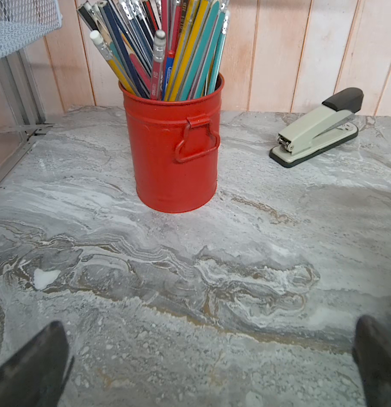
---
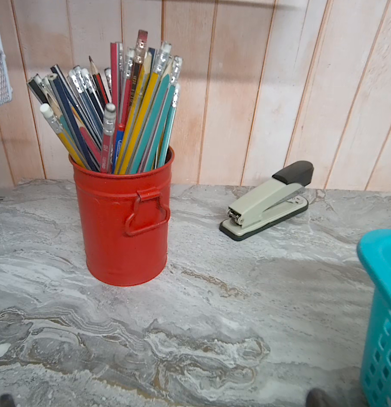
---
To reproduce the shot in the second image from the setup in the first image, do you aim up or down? up
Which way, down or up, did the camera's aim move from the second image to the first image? down
